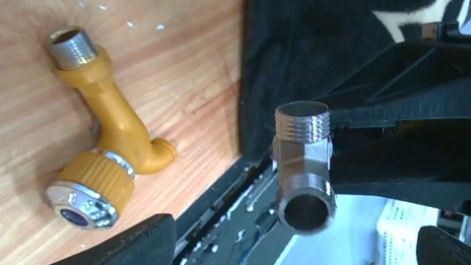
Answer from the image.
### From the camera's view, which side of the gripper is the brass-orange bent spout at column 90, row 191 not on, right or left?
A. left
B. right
B.

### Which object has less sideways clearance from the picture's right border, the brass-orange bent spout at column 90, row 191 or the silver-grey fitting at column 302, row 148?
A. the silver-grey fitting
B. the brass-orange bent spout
A.

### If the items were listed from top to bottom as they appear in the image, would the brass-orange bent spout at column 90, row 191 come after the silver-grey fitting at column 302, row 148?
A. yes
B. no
A.

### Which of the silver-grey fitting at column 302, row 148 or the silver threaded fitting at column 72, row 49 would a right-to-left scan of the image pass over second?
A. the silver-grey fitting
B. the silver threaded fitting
B.

